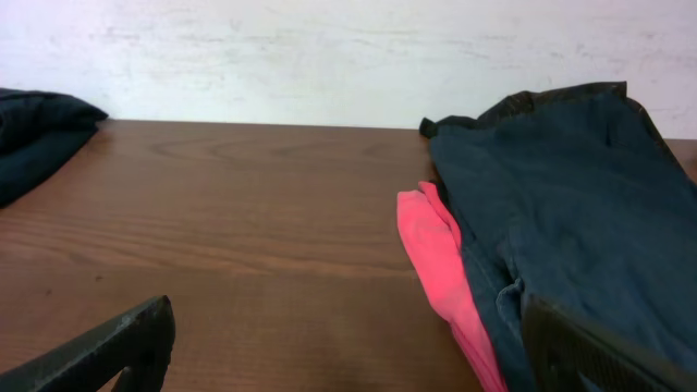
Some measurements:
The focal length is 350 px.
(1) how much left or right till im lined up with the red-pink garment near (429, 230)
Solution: Right: 3 inches
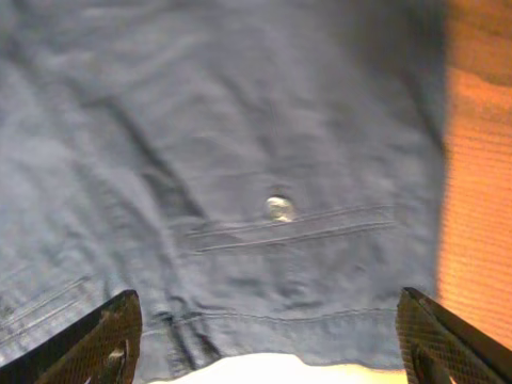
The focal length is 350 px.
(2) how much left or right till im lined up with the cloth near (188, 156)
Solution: Left: 2 inches
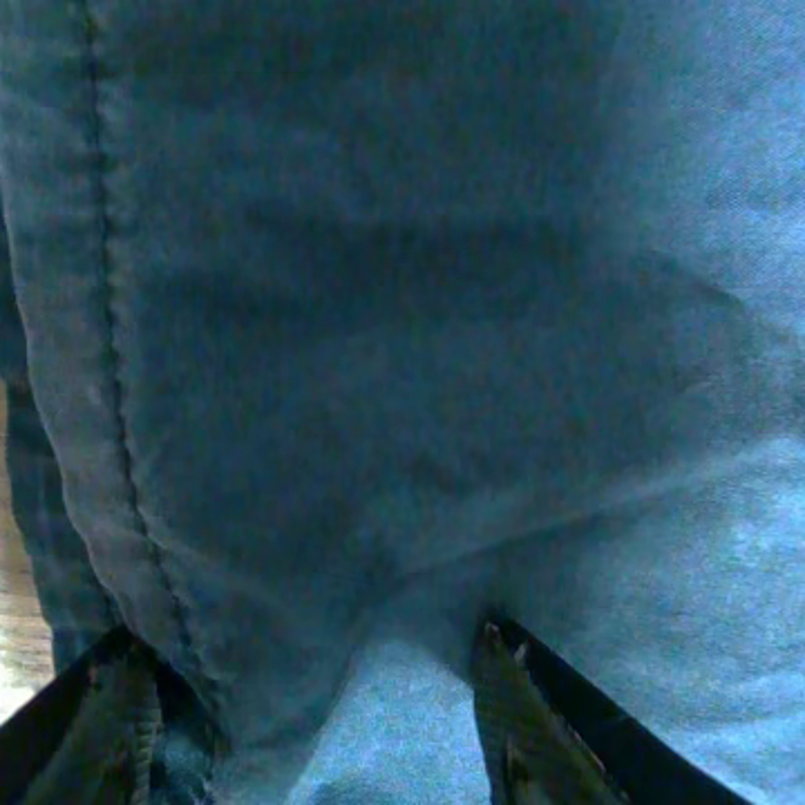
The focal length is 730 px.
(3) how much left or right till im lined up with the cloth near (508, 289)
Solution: Right: 1 inch
